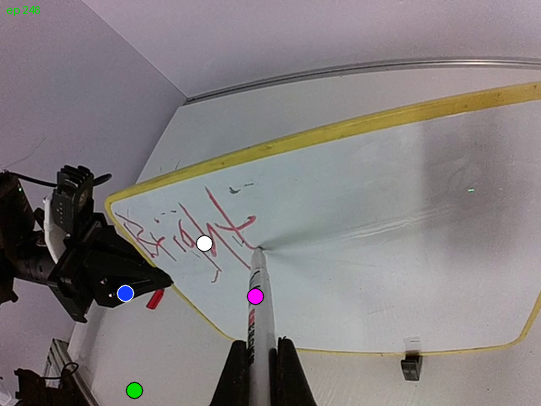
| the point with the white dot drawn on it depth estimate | 7.5 in |
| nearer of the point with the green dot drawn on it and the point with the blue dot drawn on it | the point with the blue dot drawn on it |
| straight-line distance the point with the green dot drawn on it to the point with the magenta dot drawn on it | 16.5 in |
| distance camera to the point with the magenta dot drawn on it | 4.7 in |
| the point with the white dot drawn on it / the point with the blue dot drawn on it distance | 4.9 in |
